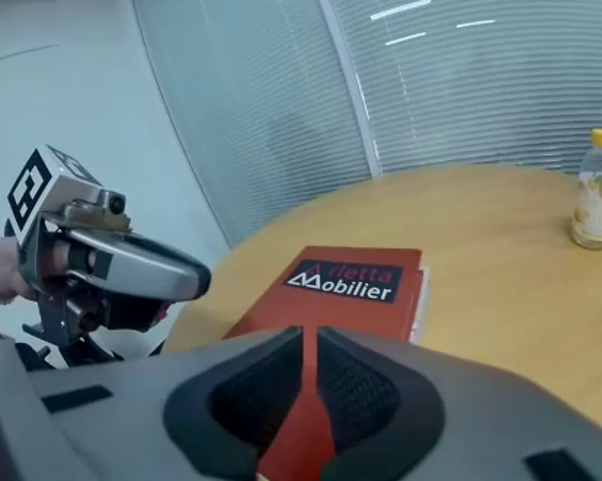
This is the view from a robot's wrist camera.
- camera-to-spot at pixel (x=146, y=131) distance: 1037 millimetres
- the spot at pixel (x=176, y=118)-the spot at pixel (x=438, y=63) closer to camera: the spot at pixel (x=438, y=63)
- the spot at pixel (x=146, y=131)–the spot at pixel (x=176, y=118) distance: 197 millimetres
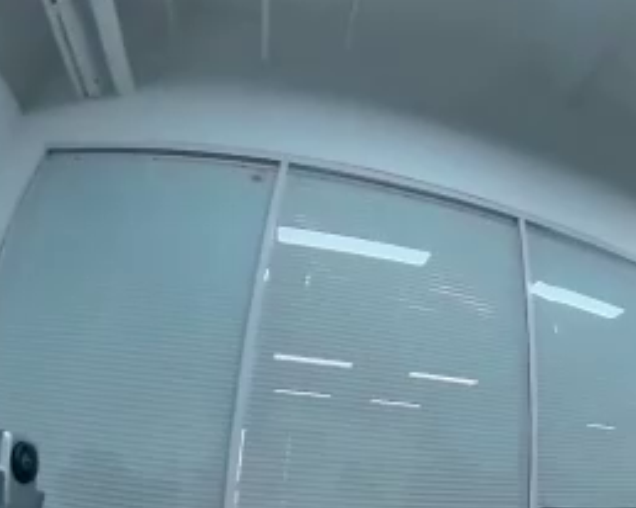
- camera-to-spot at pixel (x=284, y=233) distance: 1514 millimetres
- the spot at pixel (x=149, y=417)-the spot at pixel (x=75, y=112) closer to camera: the spot at pixel (x=149, y=417)
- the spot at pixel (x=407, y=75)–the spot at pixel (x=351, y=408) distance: 1901 millimetres
